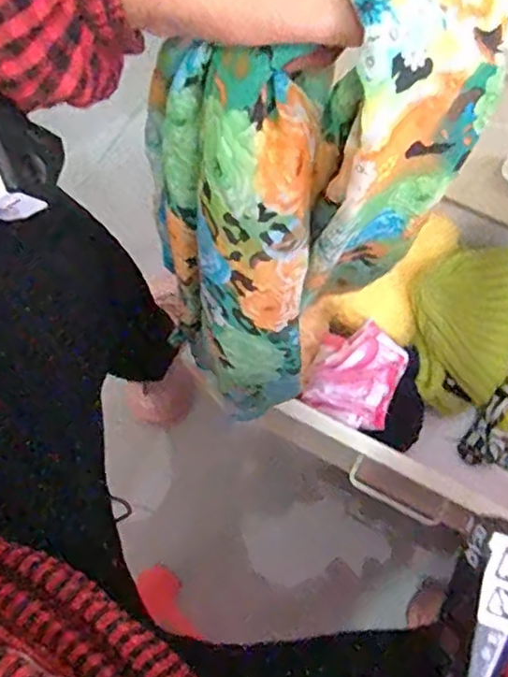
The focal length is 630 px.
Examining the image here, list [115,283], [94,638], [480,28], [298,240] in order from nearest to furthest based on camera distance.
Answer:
[480,28] → [298,240] → [94,638] → [115,283]

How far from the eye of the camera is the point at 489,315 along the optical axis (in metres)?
0.636

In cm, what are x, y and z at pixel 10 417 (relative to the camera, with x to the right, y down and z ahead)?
(-17.6, 5.9, 47.8)

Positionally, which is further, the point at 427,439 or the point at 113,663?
the point at 427,439

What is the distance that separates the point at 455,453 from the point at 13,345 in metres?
0.439

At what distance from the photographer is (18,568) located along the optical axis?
0.363m

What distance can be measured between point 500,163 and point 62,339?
15.10 inches

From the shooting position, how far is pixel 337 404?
57.1cm

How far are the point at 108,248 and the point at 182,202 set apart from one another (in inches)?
9.67

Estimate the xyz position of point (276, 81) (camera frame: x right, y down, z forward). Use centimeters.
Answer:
(0.9, -9.6, 24.4)

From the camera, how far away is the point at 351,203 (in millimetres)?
255

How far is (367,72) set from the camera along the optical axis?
20.5 cm

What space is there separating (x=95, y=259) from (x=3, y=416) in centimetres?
14.8

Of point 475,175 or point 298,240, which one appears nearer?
point 298,240

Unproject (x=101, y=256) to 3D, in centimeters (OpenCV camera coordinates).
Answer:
(-12.5, -6.7, 54.5)

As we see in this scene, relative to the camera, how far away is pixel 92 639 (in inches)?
13.44

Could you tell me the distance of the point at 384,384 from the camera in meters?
0.576

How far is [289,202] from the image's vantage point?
0.911 feet

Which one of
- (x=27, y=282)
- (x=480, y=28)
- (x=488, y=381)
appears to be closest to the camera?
(x=480, y=28)

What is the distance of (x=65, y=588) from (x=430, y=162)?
0.292 m

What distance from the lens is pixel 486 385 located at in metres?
0.634

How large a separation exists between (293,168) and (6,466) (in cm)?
32.9

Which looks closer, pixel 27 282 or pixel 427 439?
pixel 27 282
